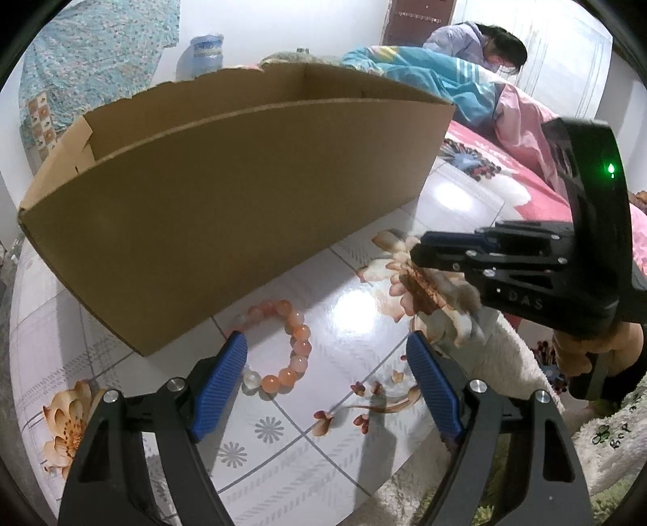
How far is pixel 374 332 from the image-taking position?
148 mm

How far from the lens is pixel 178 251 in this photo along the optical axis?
0.293 ft

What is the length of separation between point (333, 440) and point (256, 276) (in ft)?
0.334

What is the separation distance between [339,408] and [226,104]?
312mm

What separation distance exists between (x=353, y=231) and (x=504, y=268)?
0.391ft

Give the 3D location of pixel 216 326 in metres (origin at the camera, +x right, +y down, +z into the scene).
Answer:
(-0.064, 0.032, 0.135)

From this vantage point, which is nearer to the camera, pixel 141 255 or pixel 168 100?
pixel 141 255

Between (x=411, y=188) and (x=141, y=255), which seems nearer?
(x=141, y=255)

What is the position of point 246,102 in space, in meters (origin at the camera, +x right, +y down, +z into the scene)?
(-0.094, -0.206, 0.240)

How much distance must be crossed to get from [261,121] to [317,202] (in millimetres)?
65

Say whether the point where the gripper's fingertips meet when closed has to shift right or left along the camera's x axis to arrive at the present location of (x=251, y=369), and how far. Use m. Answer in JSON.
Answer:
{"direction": "left", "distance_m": 0.039}

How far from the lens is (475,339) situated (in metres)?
0.151

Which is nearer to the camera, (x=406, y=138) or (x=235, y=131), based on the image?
(x=235, y=131)

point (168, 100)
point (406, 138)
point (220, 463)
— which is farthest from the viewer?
point (168, 100)

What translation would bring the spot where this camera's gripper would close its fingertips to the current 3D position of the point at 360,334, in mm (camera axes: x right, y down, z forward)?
(22, 2, 15)

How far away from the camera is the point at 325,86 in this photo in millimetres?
253

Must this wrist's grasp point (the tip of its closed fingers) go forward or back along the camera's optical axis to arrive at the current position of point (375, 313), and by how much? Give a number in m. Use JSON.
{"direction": "forward", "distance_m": 0.026}

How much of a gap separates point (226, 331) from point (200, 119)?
23.7 cm

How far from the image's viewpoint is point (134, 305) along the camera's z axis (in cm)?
8.7

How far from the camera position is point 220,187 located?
3.29 inches

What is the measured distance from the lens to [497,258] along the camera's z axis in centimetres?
11.7

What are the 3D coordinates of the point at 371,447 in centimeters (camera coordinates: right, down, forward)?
(2.5, 9.1, 10.4)

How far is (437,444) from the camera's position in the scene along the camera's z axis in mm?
106

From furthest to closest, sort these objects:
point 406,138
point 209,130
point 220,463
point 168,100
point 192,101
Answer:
point 192,101 > point 168,100 > point 406,138 > point 220,463 > point 209,130

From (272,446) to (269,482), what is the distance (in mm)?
21

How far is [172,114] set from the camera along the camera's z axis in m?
0.187

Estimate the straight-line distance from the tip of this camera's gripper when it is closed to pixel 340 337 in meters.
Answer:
0.016
